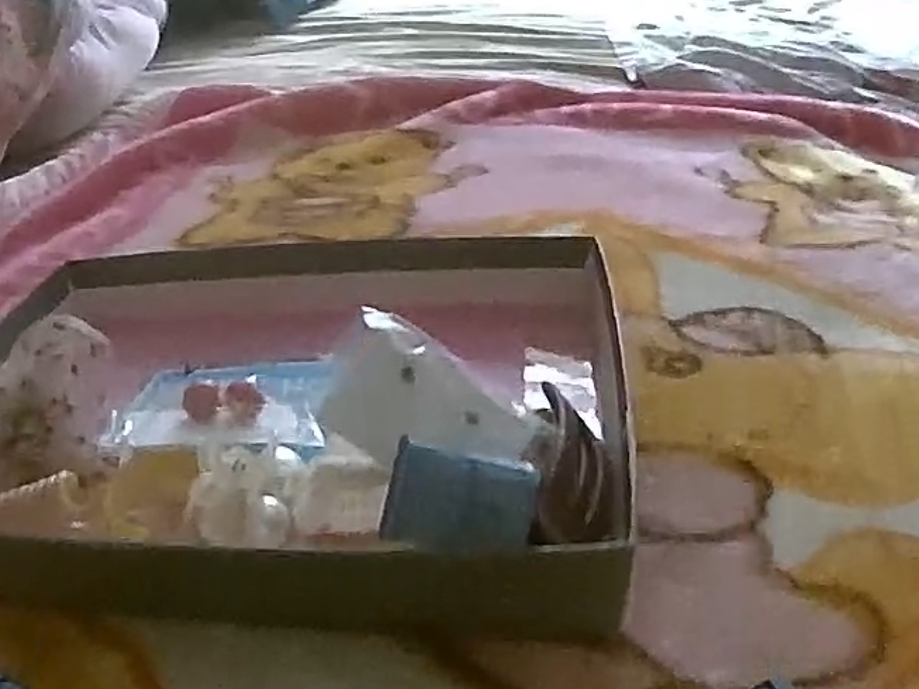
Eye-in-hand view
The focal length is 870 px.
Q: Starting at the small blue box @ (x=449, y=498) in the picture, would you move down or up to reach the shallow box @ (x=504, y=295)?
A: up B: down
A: A
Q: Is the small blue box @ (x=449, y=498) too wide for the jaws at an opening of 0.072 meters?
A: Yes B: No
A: B
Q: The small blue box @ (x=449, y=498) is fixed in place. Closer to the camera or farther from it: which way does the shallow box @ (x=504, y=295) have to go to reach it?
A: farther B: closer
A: B
